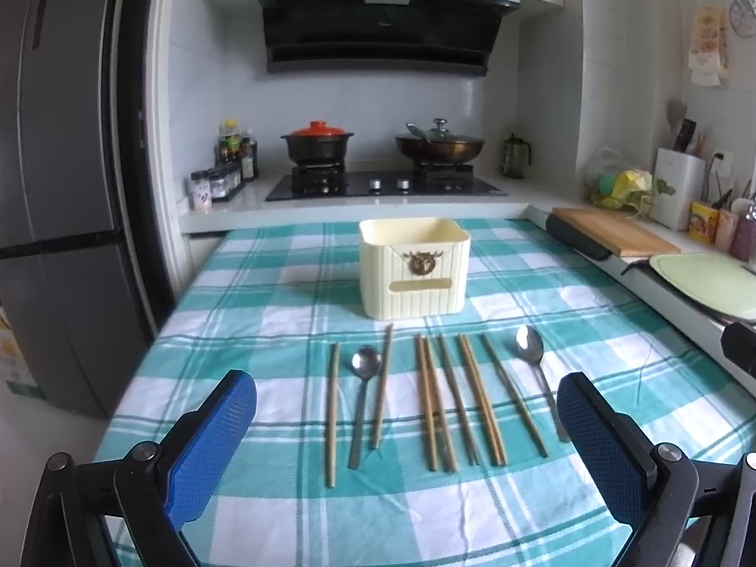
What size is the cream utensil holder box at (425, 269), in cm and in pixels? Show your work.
Actual size ≈ 16.5 cm
Edges: (359, 269), (467, 269)
Size in pixels = 467 - 359 = 108 px
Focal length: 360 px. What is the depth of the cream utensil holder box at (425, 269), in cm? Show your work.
Distance = focal length · actual size / size in pixels = 360 · 16.5 / 108 = 55.0 cm
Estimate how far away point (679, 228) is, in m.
0.897
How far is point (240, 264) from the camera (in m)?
0.731
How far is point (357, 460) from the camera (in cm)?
32.2
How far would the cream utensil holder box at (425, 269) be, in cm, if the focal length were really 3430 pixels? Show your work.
Distance = focal length · actual size / size in pixels = 3430 · 16.5 / 108 = 524.0 cm
